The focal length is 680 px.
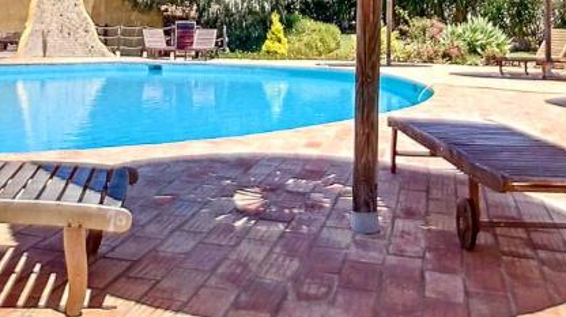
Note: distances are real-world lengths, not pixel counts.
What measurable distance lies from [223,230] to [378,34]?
4.67 feet

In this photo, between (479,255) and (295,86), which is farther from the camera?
(295,86)

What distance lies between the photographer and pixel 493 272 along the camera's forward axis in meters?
3.30

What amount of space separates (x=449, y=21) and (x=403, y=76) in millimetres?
9136

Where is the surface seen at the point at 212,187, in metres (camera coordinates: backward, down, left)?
(-4.88, 0.21, 0.51)

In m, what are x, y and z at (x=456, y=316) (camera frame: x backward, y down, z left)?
(-2.74, 0.64, -0.69)

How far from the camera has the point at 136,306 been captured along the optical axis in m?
2.77

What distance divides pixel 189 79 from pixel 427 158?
40.8ft

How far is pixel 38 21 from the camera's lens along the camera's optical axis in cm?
2247

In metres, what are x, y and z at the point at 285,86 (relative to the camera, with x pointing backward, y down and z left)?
(-17.22, -1.80, -0.03)

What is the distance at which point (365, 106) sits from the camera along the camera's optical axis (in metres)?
3.84

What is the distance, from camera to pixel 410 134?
457 cm

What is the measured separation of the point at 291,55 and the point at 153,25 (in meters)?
5.70

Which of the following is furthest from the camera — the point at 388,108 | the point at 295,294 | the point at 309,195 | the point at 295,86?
the point at 295,86

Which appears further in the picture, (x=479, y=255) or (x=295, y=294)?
(x=479, y=255)

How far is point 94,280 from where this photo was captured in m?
3.06

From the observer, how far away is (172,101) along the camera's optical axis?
1408 cm

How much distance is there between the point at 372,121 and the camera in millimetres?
3851

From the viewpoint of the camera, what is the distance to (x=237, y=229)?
3.87 metres

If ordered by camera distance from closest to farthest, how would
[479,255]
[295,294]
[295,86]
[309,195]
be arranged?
[295,294] < [479,255] < [309,195] < [295,86]

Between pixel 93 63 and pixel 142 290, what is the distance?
17.8m

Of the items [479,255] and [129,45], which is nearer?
[479,255]

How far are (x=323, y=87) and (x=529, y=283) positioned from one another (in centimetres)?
1384
